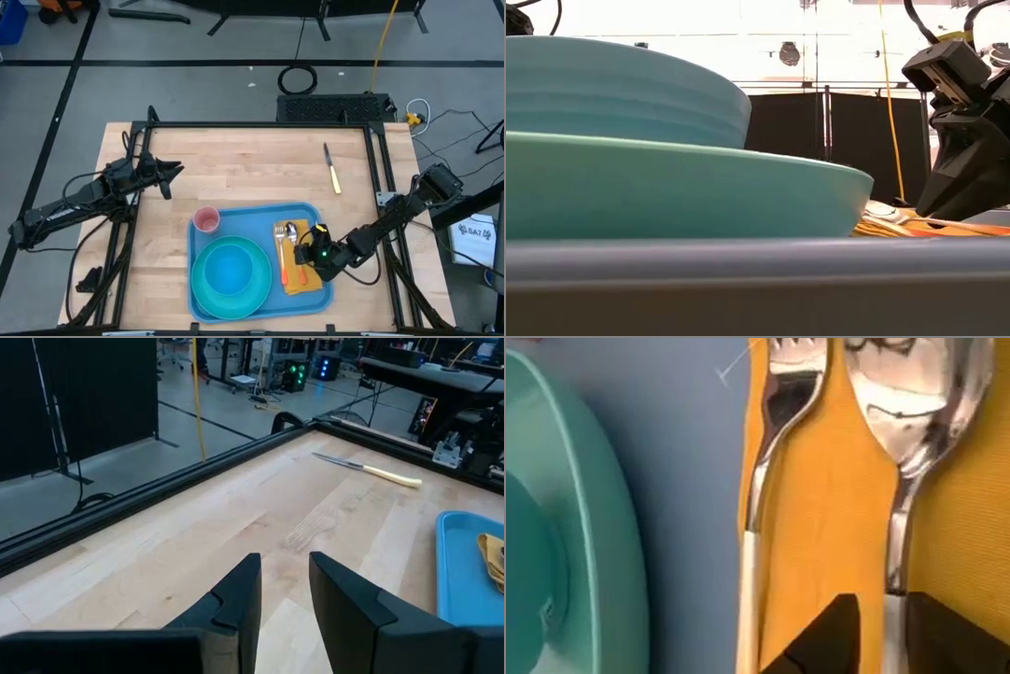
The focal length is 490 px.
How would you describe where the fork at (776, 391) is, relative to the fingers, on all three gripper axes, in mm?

left by 26; up by 44; forward by 43

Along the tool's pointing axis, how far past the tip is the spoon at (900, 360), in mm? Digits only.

17

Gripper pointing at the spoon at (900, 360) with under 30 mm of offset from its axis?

No

